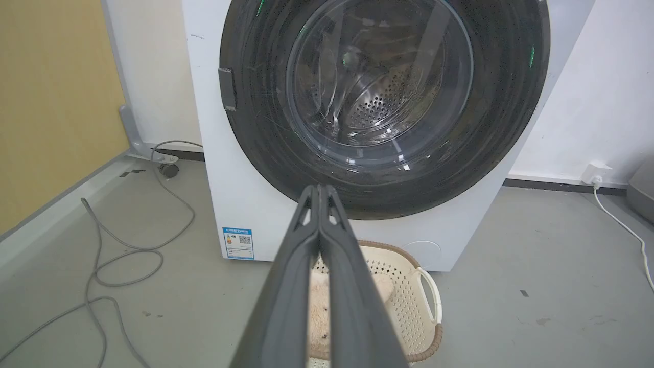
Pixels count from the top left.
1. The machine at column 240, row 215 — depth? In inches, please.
22.5 inches.
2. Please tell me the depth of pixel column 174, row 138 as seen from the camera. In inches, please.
41.8 inches.
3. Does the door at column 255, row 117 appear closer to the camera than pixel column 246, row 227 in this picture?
Yep.
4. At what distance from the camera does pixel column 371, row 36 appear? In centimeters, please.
41.0 centimeters.
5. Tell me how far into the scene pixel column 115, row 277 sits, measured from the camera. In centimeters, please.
61.8 centimeters.
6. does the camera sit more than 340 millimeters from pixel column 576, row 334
Yep.
